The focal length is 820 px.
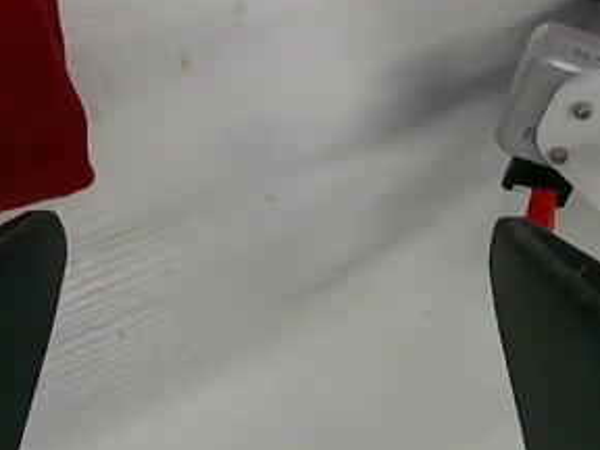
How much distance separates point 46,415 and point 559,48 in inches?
8.39

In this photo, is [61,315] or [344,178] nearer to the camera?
[61,315]

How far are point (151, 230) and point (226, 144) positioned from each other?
0.04m

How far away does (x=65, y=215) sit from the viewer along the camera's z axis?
286mm

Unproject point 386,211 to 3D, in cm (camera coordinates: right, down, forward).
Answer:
(3.6, -0.6, 34.5)

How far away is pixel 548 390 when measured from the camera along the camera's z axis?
119mm

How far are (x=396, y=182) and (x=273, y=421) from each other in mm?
110

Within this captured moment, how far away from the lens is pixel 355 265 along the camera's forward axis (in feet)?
1.12

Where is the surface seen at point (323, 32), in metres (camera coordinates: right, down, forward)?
(0.010, -0.077, 0.319)

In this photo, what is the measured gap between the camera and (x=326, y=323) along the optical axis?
1.117 ft

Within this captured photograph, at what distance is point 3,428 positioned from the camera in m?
0.13

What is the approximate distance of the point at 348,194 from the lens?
0.34 meters

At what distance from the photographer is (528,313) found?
0.419ft

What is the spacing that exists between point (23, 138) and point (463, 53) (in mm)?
193

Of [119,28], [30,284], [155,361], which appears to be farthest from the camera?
[155,361]

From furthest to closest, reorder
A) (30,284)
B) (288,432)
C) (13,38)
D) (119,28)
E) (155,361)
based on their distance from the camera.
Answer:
1. (288,432)
2. (155,361)
3. (119,28)
4. (13,38)
5. (30,284)

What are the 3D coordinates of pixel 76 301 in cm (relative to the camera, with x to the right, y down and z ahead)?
(-7.9, 2.6, 29.2)

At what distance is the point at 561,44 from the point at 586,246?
178 mm

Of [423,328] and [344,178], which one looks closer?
[344,178]

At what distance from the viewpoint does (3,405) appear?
0.13 m

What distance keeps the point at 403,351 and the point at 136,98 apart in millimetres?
159

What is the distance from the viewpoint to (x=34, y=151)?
248mm
